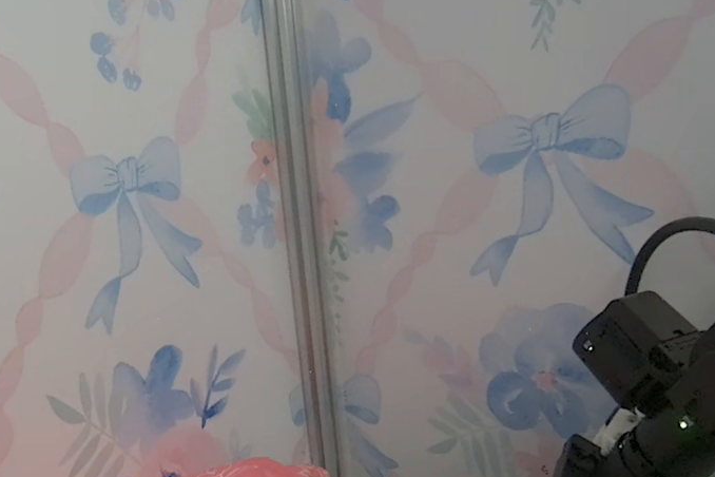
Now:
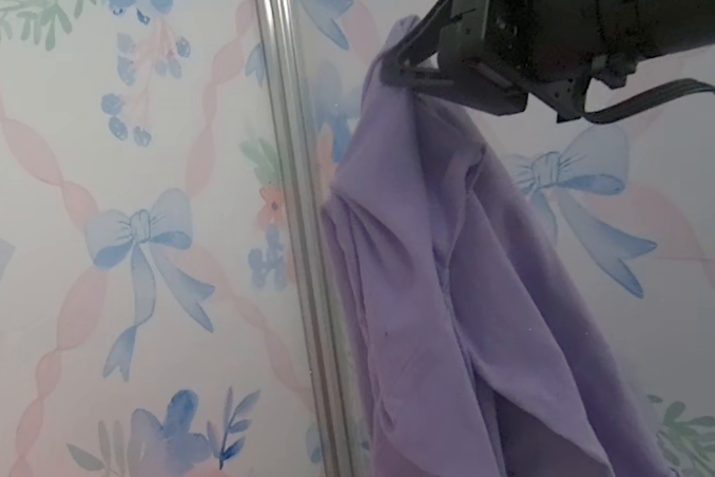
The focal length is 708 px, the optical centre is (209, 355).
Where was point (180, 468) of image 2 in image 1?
[162, 424]
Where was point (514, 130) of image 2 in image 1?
[514, 89]
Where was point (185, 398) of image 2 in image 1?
[168, 354]
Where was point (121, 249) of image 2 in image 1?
[107, 197]
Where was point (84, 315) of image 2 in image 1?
[68, 263]
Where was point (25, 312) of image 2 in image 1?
[6, 257]
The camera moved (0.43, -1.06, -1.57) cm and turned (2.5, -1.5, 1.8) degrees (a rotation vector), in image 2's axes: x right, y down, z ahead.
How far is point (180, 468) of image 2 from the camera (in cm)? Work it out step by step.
Match in image 1: (162, 424)
Lens distortion: small, but non-square pixels can throw off triangulation
Depth by eye ≈ 76.5 cm
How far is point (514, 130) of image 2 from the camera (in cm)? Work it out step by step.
Match in image 1: (514, 89)
Lens distortion: small, but non-square pixels can throw off triangulation
Depth by eye ≈ 70.2 cm
